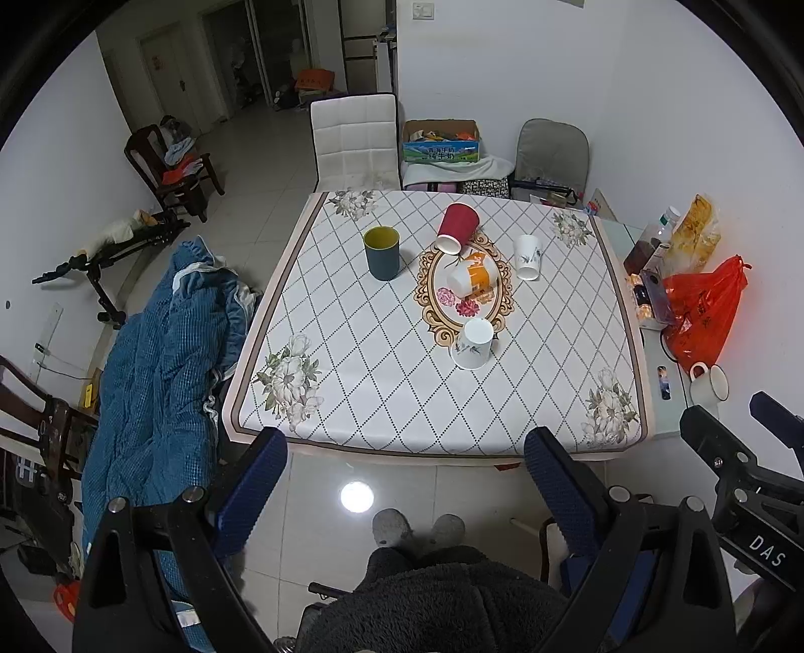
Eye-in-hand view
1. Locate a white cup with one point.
(528, 256)
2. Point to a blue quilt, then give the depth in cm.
(156, 362), 91 cm
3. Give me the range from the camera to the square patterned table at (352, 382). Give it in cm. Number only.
56
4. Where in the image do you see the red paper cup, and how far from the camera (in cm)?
(456, 226), 66 cm
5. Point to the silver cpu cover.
Can't see any silver cpu cover.
